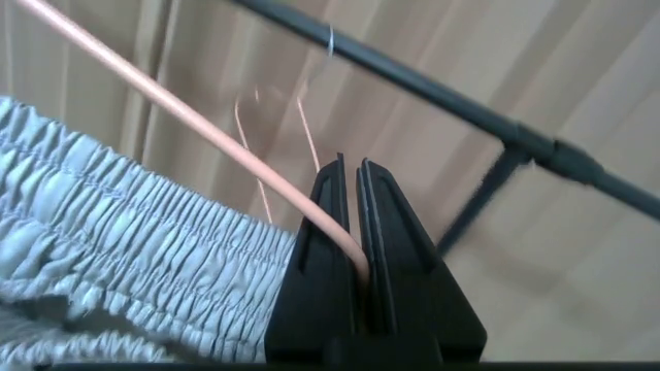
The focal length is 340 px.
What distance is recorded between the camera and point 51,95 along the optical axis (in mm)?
641

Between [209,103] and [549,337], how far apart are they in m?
0.816

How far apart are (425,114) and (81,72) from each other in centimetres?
61.4

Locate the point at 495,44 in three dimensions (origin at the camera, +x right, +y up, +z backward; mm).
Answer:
(221, 188, -442)

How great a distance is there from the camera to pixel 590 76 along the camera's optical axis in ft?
1.401

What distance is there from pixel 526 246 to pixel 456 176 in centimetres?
19.5

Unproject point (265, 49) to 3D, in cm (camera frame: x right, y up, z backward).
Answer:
(-10.1, 21.6, -52.7)

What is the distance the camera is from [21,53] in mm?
609

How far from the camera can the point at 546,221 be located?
1.884 feet

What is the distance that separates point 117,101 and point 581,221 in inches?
33.62

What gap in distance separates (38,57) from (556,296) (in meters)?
1.067

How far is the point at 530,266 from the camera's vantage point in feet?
2.039

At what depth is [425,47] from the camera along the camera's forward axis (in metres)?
0.474

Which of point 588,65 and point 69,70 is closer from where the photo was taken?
point 588,65

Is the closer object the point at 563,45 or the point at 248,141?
the point at 563,45

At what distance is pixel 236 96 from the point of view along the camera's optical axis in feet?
1.897

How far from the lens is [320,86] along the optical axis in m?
0.540

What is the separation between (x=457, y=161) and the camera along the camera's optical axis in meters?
0.552

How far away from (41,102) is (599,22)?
0.933 m

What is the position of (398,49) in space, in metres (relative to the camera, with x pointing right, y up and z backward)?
(0.100, 0.198, -0.485)

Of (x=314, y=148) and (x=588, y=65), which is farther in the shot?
(x=314, y=148)
